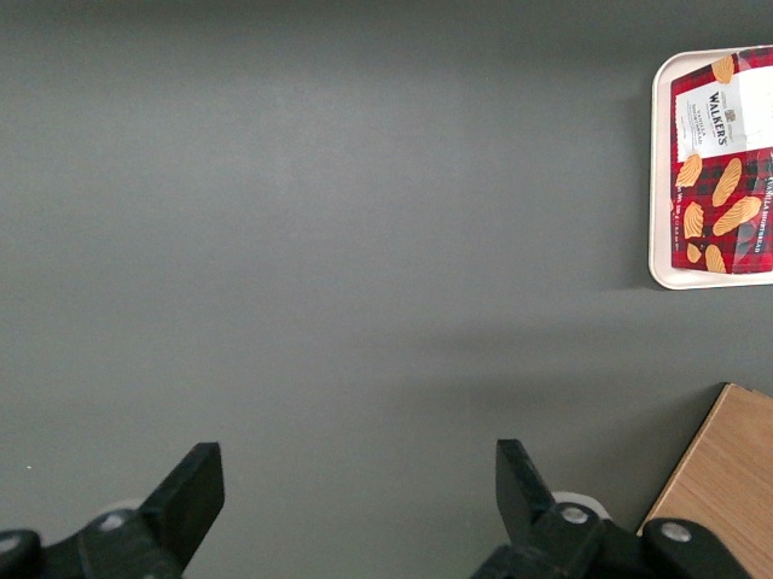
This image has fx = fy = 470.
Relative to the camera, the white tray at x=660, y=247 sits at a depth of 0.552m.
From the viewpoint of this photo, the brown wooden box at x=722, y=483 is 0.523m away.
